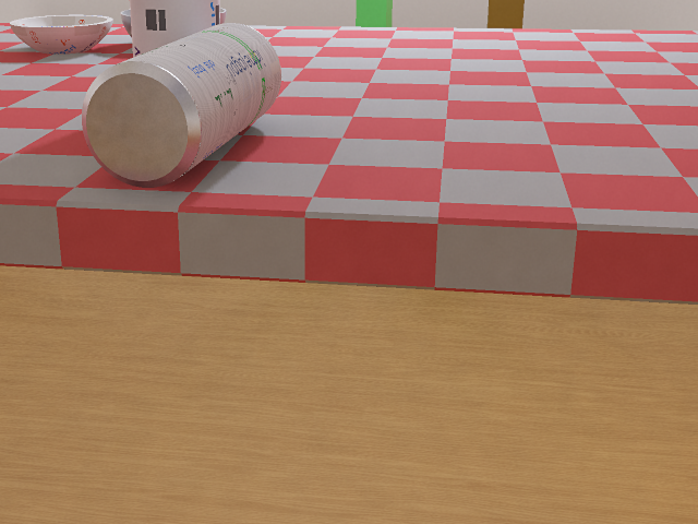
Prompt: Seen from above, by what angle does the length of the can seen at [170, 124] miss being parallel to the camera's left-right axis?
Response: 79°.

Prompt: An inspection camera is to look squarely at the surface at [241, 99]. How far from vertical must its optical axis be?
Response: 88°.

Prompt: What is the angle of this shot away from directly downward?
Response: 69°.

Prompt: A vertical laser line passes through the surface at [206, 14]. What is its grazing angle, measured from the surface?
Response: 0°.

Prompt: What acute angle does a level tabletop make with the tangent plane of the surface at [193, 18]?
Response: 90°.

